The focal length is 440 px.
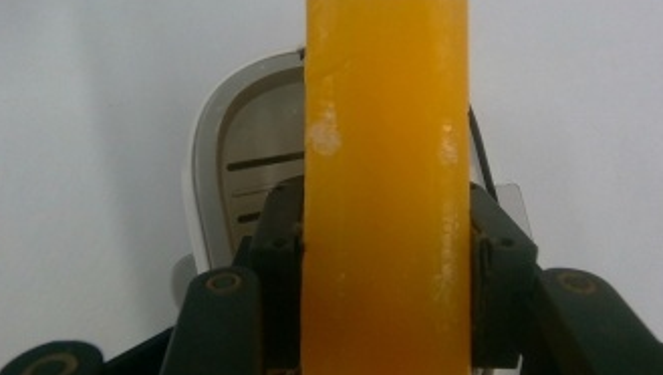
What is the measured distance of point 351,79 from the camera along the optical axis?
78 millimetres

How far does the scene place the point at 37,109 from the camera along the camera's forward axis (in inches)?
7.01

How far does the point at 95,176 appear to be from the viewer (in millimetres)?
177

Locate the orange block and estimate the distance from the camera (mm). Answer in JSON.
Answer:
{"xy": [383, 196], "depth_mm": 77}

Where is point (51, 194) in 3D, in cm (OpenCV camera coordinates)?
(-11.3, 0.3, 17.6)

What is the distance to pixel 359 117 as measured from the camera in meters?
0.078

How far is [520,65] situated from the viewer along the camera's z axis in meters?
0.181

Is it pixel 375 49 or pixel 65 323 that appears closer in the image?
pixel 375 49

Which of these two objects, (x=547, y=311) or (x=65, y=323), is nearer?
(x=547, y=311)

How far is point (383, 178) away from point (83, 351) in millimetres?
52

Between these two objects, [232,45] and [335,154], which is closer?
[335,154]

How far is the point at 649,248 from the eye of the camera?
0.177 meters

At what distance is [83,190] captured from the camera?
17.6 centimetres

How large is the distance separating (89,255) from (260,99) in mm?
101

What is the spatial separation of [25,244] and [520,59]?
0.707ft

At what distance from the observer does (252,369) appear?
54mm

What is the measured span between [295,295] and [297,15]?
0.452ft

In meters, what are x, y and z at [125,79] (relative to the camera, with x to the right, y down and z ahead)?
(-0.084, -0.044, 0.179)
